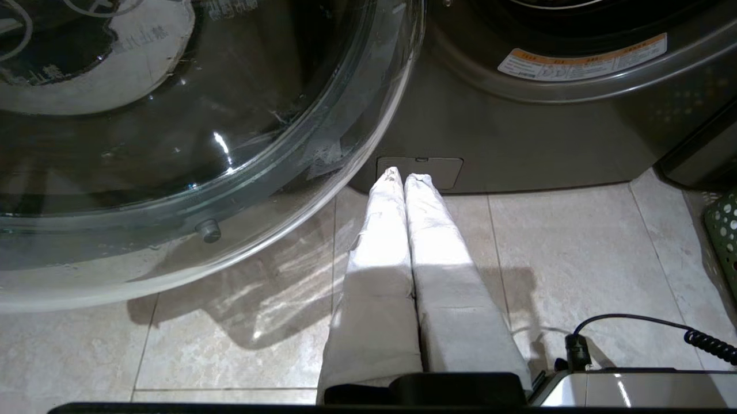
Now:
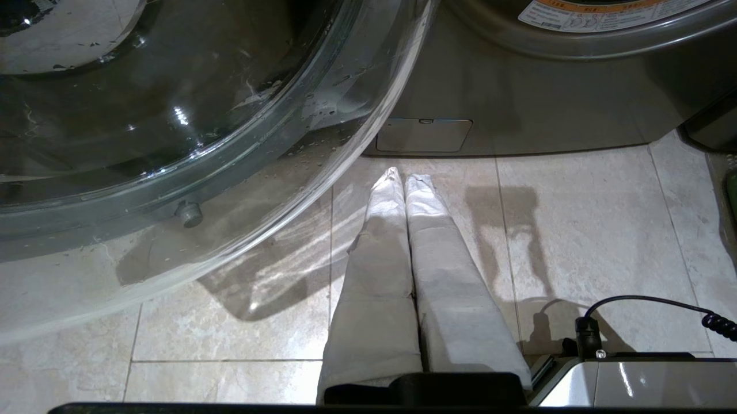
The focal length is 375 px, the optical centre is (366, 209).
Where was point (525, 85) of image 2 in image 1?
[509, 126]
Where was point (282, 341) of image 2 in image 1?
[284, 370]
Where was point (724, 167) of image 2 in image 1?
[701, 203]
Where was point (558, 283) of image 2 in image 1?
[552, 312]
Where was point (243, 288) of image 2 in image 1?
[248, 318]
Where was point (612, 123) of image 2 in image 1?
[592, 161]
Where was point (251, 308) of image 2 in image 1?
[254, 337]
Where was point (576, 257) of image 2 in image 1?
[568, 287]
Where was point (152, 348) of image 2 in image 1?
[155, 376]
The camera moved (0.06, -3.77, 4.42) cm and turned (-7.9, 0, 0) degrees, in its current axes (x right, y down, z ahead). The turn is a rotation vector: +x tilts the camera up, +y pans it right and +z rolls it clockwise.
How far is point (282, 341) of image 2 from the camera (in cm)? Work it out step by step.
Same point in image 1: (284, 370)
Lens distortion: small
Corrected for the turn = (284, 370) rotated by (7.9, 0, 0) degrees = (288, 312)
Shift in y = 312 - 341 = -29 px
Pixels from centre = 312 - 209 = 103 px
Depth = (focal length * move down - pixels from centre * move ahead) / shift = (375 * (-3.77) - 103 * 4.42) / (-29) = (-1413.75 - 455.26) / (-29) = -1869.01 / (-29) = 64.4 cm
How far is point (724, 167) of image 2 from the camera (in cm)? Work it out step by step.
Same point in image 1: (701, 203)
Lens distortion: small
Corrected for the turn = (701, 203) rotated by (7.9, 0, 0) degrees = (705, 151)
Shift in x = 705 - 724 = -19 px
Pixels from centre = 705 - 366 = 339 px
Depth = (focal length * move right - pixels from centre * move ahead) / shift = (375 * 0.06 - 339 * 4.42) / (-19) = (22.5 - 1498.38) / (-19) = -1475.88 / (-19) = 77.7 cm
